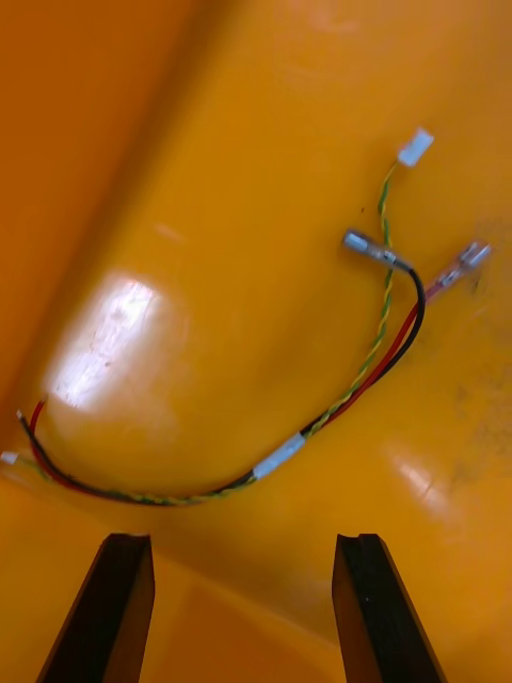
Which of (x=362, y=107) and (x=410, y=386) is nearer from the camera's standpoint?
(x=362, y=107)

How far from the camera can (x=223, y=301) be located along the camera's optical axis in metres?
0.14

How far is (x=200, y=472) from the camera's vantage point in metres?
0.16

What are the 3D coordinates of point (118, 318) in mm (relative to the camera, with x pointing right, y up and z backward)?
(-43, 8, -142)

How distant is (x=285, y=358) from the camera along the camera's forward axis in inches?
5.64

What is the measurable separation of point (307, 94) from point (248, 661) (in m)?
0.20

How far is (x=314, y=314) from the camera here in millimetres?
137

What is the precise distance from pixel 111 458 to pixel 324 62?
0.494 feet

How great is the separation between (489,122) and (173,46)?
87mm

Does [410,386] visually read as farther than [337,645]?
No

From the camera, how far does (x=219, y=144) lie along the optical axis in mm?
121

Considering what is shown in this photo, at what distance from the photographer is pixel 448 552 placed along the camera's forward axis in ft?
0.55

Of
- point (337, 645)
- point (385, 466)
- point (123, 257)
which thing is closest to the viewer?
point (123, 257)

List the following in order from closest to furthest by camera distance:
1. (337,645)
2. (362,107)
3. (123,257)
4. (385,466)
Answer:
(362,107) → (123,257) → (385,466) → (337,645)

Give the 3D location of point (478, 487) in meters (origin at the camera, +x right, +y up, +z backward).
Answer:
(0.086, -0.054, -0.155)

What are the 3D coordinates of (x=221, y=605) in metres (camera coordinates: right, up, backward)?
(-0.011, -0.114, -0.181)

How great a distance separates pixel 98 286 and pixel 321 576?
0.15 metres

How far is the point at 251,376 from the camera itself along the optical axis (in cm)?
14.7

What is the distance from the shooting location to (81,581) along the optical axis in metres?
0.16

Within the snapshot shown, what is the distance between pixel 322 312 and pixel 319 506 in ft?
0.26

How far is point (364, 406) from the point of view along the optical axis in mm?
147

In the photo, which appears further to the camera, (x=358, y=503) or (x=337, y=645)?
(x=337, y=645)

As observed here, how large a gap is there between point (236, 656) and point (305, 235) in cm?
16.5
